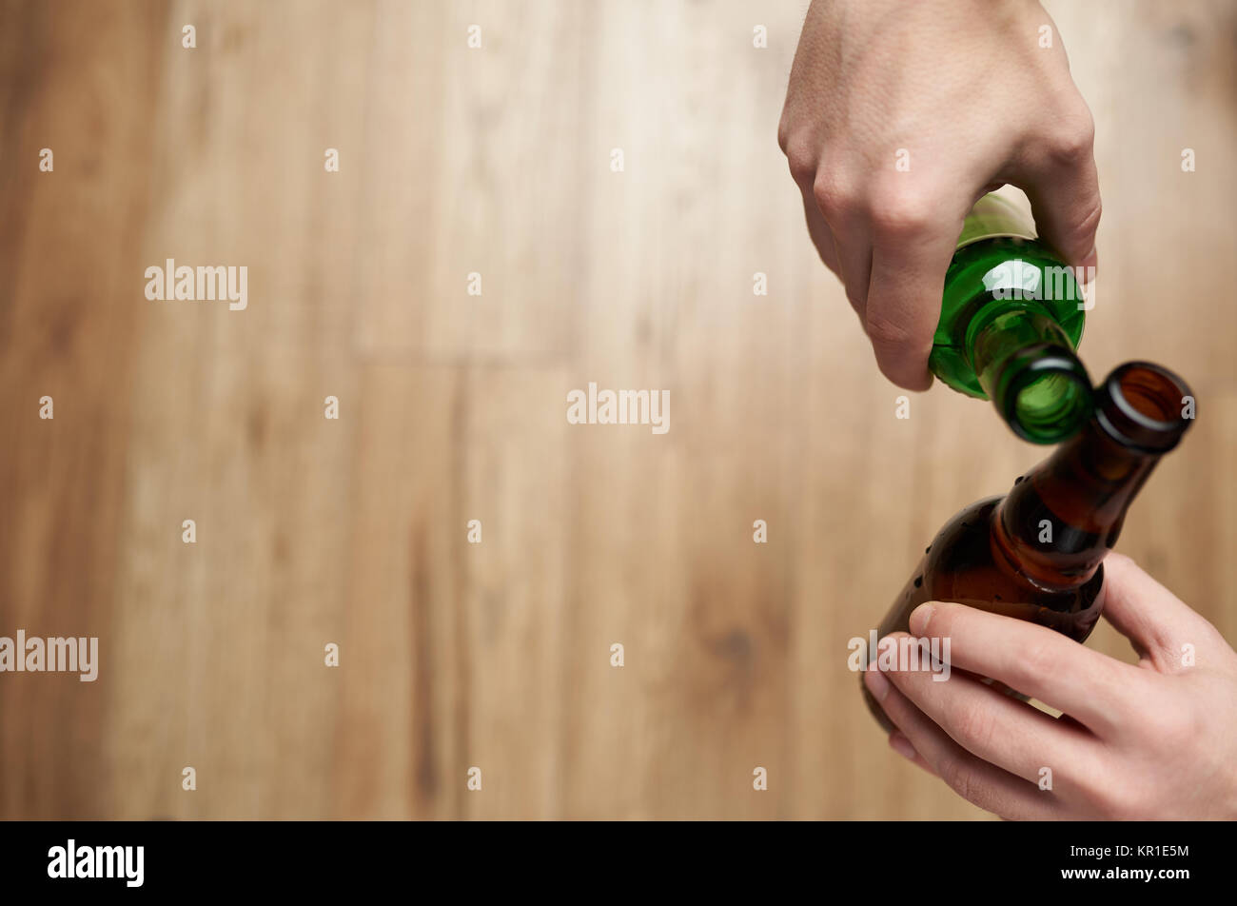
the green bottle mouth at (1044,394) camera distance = 321 millimetres
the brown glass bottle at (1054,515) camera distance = 342 millimetres
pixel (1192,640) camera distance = 376 millimetres
